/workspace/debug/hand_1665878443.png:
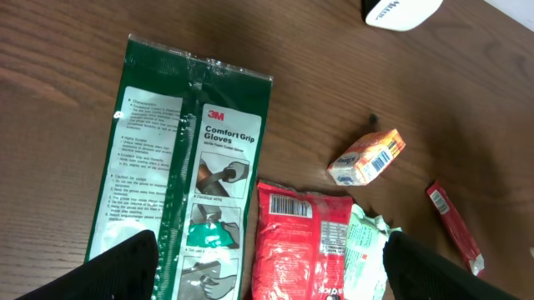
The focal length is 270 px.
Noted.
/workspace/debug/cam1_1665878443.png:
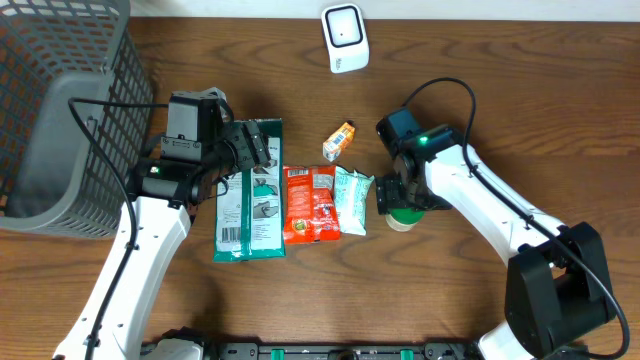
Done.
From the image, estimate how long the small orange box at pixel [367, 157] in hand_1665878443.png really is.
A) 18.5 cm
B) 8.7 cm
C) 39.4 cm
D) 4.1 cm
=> B
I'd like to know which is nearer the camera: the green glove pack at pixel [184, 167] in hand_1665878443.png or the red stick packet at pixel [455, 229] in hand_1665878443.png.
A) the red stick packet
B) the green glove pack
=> B
